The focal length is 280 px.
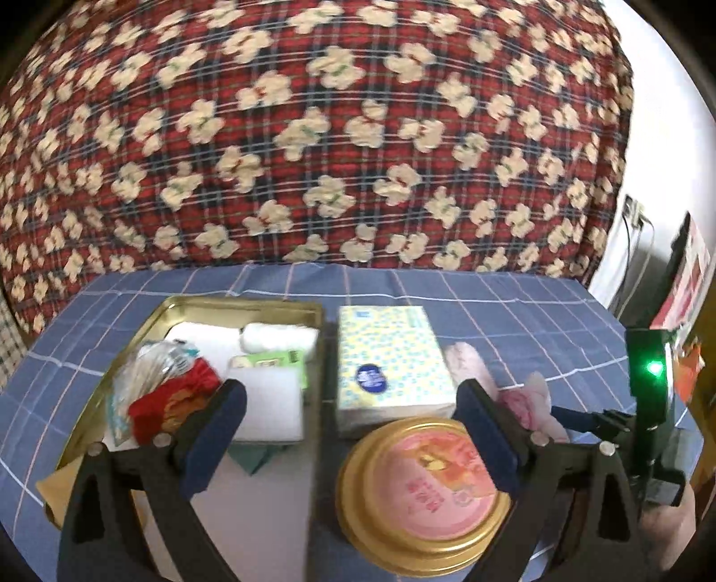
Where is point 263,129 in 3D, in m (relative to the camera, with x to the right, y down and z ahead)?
(-0.122, -0.249, 0.313)

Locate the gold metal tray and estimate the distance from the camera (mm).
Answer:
(309, 314), 290 mm

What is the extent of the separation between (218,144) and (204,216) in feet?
0.39

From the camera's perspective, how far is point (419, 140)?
359 millimetres

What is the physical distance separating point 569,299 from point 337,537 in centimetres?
61.2

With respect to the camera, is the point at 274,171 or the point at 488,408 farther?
the point at 274,171

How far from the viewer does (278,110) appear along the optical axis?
0.30 meters

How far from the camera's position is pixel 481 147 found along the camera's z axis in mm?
375

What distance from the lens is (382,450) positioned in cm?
15.0

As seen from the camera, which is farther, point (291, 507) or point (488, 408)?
point (291, 507)

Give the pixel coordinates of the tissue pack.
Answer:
(389, 363)

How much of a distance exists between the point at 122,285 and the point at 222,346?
1.022ft

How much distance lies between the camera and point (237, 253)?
43.6cm

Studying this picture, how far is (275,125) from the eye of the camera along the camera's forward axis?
31.3 cm

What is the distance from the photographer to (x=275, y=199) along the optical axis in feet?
1.26

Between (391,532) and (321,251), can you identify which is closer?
(391,532)

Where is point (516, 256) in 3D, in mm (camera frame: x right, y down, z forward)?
(362, -109, 510)

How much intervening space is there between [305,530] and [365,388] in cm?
11.4

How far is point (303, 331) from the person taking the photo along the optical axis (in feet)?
0.84
